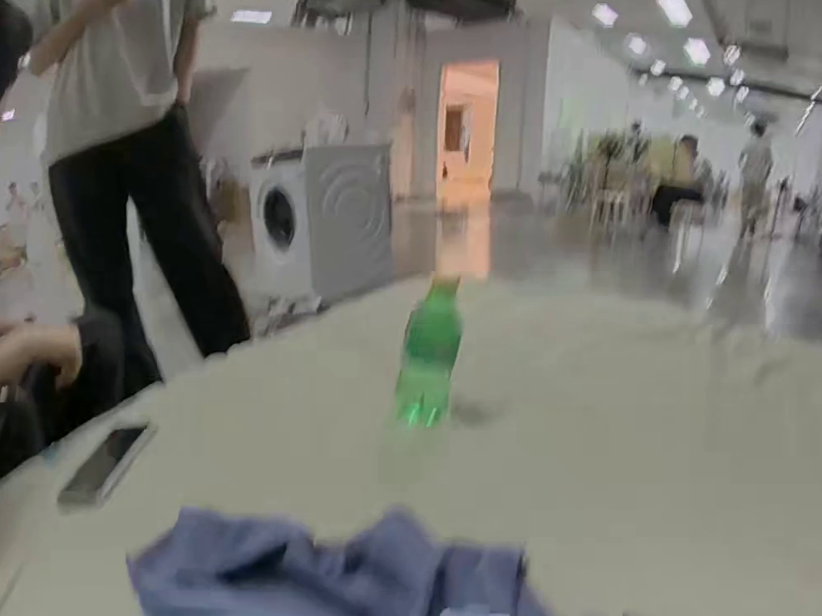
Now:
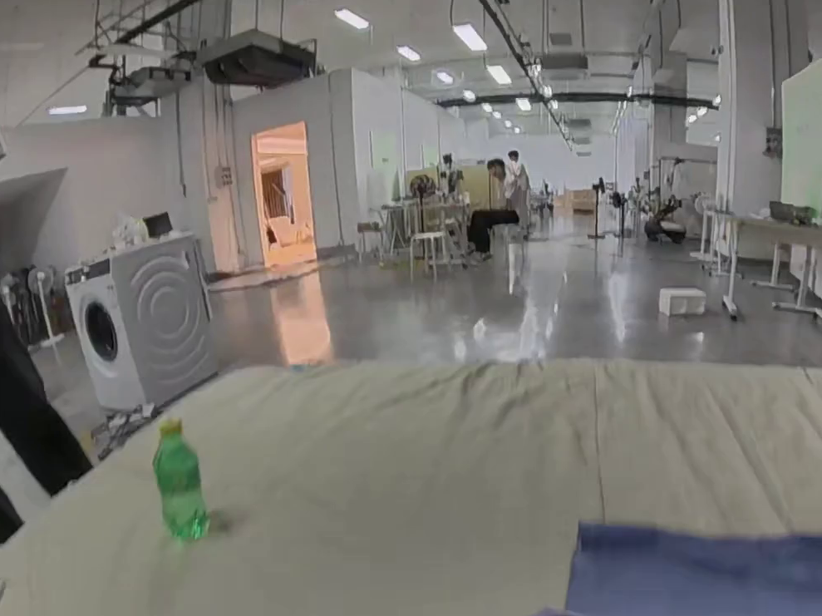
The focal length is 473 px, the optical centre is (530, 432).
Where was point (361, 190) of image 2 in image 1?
[545, 141]
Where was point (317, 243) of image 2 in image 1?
[493, 185]
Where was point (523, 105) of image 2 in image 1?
[715, 87]
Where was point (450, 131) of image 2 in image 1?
[638, 100]
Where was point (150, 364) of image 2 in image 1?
[326, 258]
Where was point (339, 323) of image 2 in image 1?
[504, 267]
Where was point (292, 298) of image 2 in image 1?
[456, 235]
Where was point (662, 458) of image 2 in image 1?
out of view
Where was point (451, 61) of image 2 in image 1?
[647, 31]
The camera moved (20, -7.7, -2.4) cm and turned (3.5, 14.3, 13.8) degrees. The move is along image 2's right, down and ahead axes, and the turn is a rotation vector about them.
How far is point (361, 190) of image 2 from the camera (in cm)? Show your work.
In image 1: (545, 141)
Lens distortion: too large to triangulate
Estimated depth ≈ 605.9 cm
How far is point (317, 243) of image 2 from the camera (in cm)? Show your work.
In image 1: (493, 185)
Lens distortion: too large to triangulate
Estimated depth ≈ 642.2 cm
